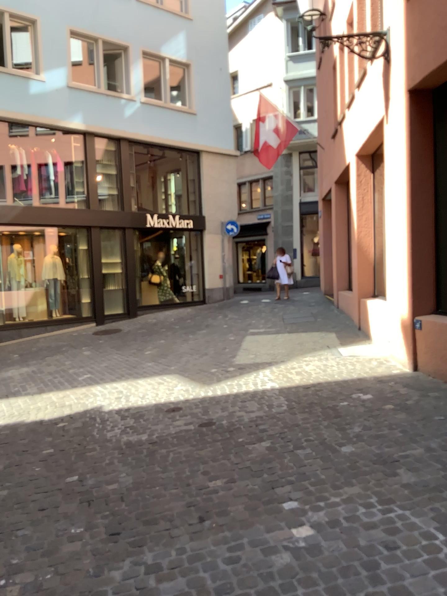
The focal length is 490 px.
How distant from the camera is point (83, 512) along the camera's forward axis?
316 centimetres

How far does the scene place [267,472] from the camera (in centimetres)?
344

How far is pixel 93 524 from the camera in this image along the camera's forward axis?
9.80ft

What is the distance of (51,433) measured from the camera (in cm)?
493

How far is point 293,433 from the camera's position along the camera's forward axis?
415cm

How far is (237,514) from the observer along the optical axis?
290 centimetres

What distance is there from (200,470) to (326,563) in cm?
144

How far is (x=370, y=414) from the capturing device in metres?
4.39

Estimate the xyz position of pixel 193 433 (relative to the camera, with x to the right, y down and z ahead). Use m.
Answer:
(-0.28, 1.23, 4.44)

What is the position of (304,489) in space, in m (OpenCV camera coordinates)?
(0.51, 1.22, 3.13)

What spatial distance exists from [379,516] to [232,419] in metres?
2.14

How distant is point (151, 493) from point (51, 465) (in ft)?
3.94

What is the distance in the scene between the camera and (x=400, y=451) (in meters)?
3.54

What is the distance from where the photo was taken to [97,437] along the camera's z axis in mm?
4621

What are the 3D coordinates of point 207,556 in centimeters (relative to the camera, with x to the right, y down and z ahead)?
(-9, 131, 250)
